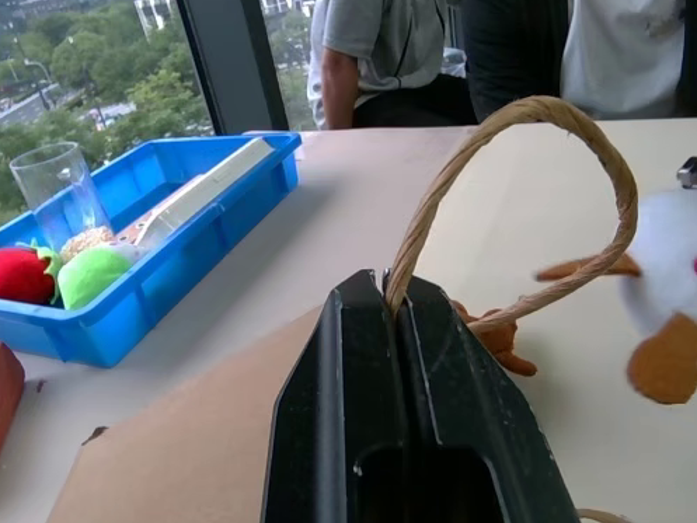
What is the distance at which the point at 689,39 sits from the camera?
0.83 meters

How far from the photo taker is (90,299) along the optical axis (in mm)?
423

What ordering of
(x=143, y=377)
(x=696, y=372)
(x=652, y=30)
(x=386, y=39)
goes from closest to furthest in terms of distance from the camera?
(x=696, y=372) < (x=143, y=377) < (x=652, y=30) < (x=386, y=39)

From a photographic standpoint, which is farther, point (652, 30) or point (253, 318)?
point (652, 30)

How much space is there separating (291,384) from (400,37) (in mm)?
1237

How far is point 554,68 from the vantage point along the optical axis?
0.89m

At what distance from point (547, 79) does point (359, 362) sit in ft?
3.06

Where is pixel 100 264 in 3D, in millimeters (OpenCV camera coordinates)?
(-198, 2, 435)

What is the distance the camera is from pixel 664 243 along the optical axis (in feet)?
0.62

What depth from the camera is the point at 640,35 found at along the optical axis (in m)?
0.85

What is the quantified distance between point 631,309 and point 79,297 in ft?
1.25

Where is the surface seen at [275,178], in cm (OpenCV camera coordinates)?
(-7.7, -8.8, 58.7)

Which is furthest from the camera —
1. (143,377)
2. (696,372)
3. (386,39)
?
(386,39)

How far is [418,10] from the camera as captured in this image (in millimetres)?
1197

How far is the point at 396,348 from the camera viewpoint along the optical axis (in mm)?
75

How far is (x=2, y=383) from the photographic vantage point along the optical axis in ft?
1.25

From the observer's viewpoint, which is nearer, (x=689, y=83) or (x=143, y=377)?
(x=143, y=377)

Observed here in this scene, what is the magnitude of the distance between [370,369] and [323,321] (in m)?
0.01

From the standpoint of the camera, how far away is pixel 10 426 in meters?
0.38

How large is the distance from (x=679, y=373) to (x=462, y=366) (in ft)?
0.46

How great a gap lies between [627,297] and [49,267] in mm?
455

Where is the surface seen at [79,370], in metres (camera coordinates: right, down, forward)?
(-0.205, 0.084, 0.415)

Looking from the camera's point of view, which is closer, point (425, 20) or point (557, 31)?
point (557, 31)
